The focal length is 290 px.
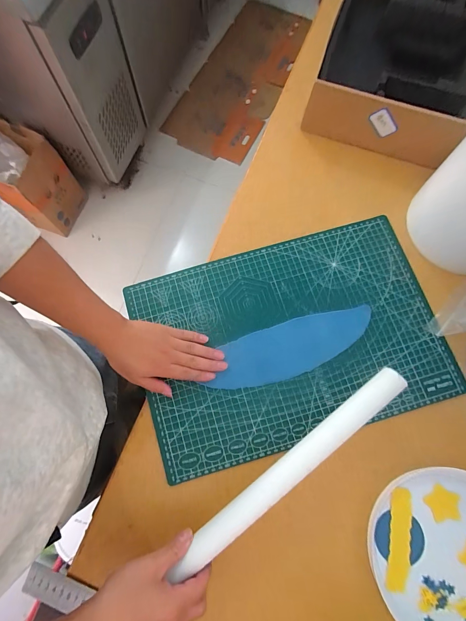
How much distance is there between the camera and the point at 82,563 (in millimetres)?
345

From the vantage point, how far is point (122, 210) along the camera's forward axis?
1.418 m

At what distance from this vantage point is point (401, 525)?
15.04 inches

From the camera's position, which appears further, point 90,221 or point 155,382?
point 90,221

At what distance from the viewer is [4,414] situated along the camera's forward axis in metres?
0.196

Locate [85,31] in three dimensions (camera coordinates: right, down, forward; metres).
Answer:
(-0.387, -0.715, 0.773)

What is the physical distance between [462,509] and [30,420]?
0.518 metres

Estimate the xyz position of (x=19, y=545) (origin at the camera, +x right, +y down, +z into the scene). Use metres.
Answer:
(-0.195, 0.215, 0.242)

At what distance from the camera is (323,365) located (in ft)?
1.432

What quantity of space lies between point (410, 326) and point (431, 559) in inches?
11.98

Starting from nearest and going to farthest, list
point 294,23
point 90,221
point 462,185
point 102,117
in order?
point 462,185 → point 102,117 → point 90,221 → point 294,23

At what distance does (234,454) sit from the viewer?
1.299ft

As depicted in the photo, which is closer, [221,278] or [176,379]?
[176,379]

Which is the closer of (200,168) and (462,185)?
(462,185)

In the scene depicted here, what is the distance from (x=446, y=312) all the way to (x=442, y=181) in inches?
7.43

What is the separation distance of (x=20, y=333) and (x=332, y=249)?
0.452 meters

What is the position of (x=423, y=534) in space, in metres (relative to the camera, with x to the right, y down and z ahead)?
(0.243, 0.291, 0.382)

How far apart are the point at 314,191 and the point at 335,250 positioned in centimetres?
10.3

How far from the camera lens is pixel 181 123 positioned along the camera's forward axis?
1.487 meters

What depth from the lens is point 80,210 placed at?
1.291 meters

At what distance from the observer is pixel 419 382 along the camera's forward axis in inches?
17.26

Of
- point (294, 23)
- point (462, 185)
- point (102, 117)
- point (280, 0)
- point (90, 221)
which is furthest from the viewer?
point (280, 0)

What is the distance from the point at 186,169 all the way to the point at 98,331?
4.297ft
